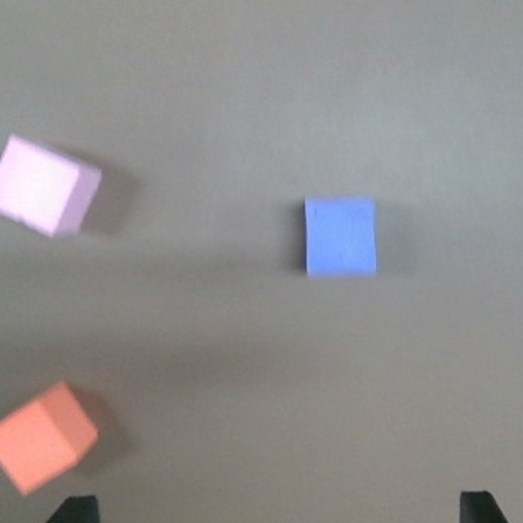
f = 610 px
From the wrist camera's view, on which side of the gripper, left or right, could another object sit while sharing the orange block located at [46, 435]'s side?
[1] left
[2] right
1
Sweeping a sheet leftward across the whole view, which ends up covered last: the orange block located at [46, 435] or the light blue block located at [338, 221]?
[1] the light blue block
[2] the orange block
2
Would a small rightward shift of the gripper, as seen by the wrist camera, take it away from or toward the pink block located at [43, 188]?
[1] toward
[2] away from
2
If the light blue block located at [338, 221] and the pink block located at [43, 188] got mixed up and traded places, where would the pink block located at [43, 188] sit relative to the light blue block located at [338, 221] afterward, left or right?
[1] left
[2] right
2
